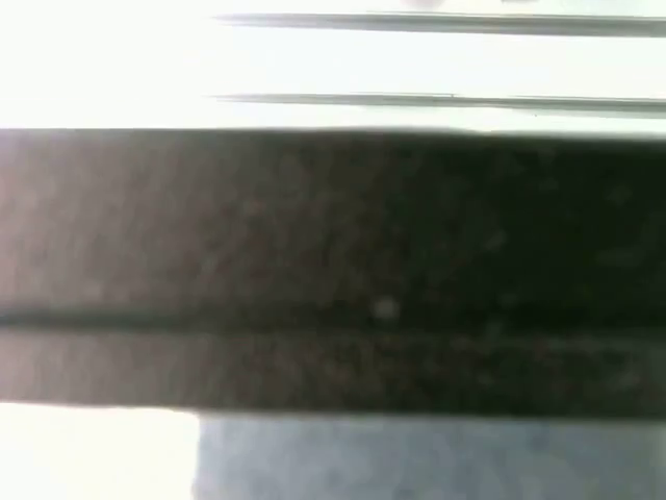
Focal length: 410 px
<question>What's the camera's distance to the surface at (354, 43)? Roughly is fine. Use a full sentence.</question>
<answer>In camera coordinates, the surface at (354, 43) has a depth of 20 centimeters.</answer>
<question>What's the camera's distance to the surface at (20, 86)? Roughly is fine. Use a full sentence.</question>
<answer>In camera coordinates, the surface at (20, 86) has a depth of 20 centimeters.</answer>
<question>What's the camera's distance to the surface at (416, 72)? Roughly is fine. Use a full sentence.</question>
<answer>In camera coordinates, the surface at (416, 72) has a depth of 19 centimeters.</answer>
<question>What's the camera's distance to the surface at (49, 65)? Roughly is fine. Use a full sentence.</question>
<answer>In camera coordinates, the surface at (49, 65) has a depth of 20 centimeters.</answer>
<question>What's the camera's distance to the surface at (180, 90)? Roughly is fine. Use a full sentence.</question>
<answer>In camera coordinates, the surface at (180, 90) has a depth of 20 centimeters.</answer>
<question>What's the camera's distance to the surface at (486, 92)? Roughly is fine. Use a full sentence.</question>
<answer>In camera coordinates, the surface at (486, 92) has a depth of 19 centimeters.</answer>
